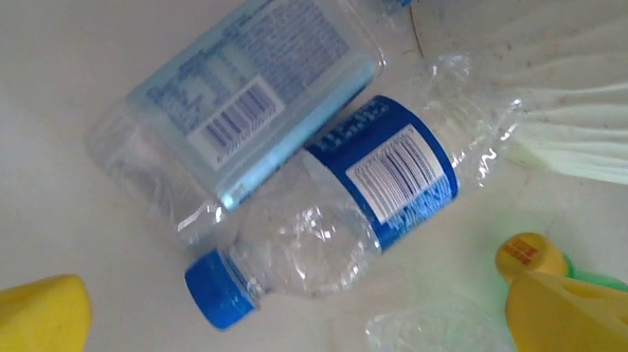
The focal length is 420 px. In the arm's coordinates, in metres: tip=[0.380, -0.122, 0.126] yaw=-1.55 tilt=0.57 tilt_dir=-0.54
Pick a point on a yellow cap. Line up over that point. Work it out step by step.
Yellow cap: at (525, 252)
Where the gripper would land: (231, 231)
Offset right in the image ≈ 0.146 m
Offset up in the image ≈ -0.019 m
Image right, in the arm's axes = (cos(yaw), sin(yaw)) = (cos(-1.55), sin(-1.55)) = (0.021, -1.000)
Image up, in the arm's axes = (-sin(yaw), cos(yaw)) = (1.000, 0.021)
Move = offset right · image right + offset up · image up = 0.146 · (0.021, -1.000) + (-0.019) · (1.000, 0.021) = (-0.016, -0.146) m
New position = tip + move = (0.380, -0.122) + (-0.016, -0.146) = (0.364, -0.268) m
Distance to move = √((-0.016)² + (-0.146)²) = 0.147 m
Lined up before moving (within 0.02 m)? 0.147 ≥ 0.02, so no
